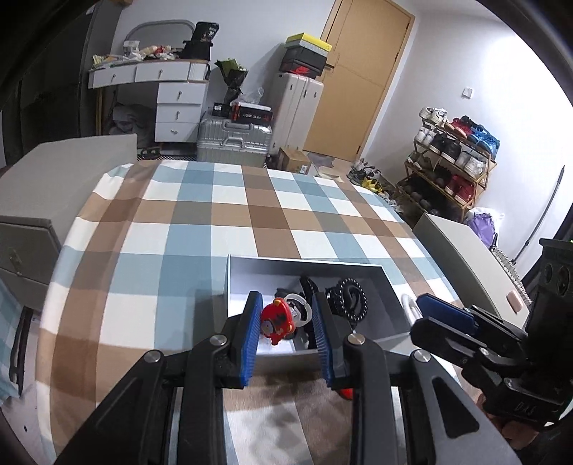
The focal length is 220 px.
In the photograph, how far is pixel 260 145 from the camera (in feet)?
4.388

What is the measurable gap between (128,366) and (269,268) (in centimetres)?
17.7

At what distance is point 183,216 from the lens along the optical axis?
31.3cm

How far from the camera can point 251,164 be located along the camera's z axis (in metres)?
1.397

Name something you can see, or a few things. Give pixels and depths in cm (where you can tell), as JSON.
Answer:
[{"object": "open grey box", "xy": [304, 264], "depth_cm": 22.6}, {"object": "checked tablecloth", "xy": [200, 229], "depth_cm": 30.5}, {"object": "shoe rack", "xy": [447, 161]}, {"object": "small red charm", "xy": [278, 320], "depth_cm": 11.9}]

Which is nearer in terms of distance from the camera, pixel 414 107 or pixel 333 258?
pixel 333 258

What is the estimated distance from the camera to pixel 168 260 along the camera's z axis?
0.813 ft

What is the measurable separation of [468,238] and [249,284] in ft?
2.214

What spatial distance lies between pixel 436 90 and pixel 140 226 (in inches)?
92.49

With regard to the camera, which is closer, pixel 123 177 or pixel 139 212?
pixel 139 212

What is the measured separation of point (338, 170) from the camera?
199.5 centimetres

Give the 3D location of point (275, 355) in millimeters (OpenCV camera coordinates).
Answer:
(-8, 78, 140)

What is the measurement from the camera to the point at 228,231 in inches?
12.53

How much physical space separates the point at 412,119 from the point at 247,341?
7.816 ft

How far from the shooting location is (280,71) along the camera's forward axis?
1.426 metres

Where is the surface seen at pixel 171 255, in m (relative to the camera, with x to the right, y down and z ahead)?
(-0.147, 0.014, 0.254)

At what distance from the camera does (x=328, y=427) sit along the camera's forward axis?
0.154 metres

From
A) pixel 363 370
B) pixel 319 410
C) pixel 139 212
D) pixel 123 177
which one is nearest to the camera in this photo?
pixel 363 370
